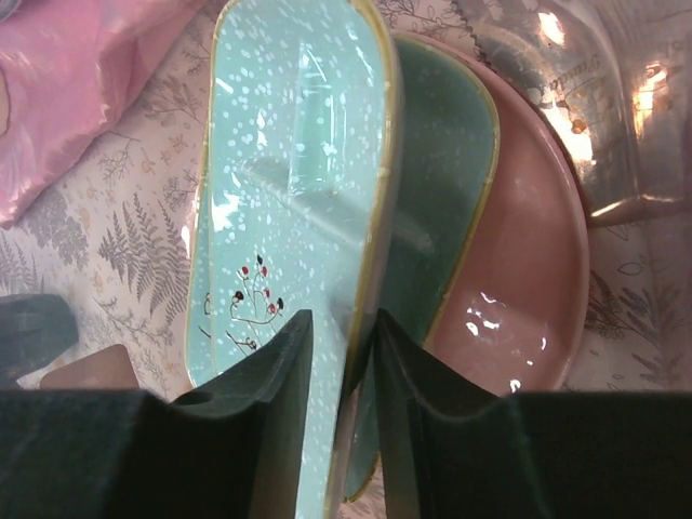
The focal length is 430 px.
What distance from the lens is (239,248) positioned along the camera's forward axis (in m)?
0.191

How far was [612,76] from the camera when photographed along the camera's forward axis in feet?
0.481

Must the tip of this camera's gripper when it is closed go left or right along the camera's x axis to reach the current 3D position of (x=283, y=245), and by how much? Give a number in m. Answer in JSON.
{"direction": "left", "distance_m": 0.023}

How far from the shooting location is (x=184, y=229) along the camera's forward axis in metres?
0.296

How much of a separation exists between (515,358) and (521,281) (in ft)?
0.115

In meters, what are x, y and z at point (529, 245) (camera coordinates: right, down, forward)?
(0.073, -0.007, 0.169)

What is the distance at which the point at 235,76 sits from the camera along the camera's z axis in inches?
6.55

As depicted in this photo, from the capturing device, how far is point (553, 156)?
15.6 cm

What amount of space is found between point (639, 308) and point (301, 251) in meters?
0.129

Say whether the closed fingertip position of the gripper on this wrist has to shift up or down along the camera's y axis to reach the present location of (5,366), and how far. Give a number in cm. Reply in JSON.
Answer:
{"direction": "down", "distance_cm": 7.1}

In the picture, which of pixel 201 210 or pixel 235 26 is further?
pixel 201 210

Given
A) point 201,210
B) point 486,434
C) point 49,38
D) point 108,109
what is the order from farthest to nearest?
point 49,38
point 108,109
point 201,210
point 486,434

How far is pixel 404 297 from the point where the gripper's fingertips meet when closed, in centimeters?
2.8

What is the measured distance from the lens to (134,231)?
1.091 feet

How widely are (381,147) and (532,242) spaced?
0.083m

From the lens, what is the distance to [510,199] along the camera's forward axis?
168mm

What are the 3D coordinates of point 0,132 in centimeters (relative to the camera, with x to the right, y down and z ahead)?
(-33.4, -12.7, 40.5)

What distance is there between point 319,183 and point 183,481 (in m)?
0.124

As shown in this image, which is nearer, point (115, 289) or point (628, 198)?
point (628, 198)

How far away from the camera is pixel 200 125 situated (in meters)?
0.265

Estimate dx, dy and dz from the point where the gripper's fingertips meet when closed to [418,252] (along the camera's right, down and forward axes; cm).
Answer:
(2.8, -2.3, 0.9)

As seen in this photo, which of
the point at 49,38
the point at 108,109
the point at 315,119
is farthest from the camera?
the point at 49,38

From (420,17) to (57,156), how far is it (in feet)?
0.971

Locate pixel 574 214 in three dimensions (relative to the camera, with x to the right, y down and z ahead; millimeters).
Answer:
(85, -19, 157)

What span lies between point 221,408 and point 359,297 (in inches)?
3.47

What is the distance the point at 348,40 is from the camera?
0.127m

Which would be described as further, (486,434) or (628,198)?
(628,198)
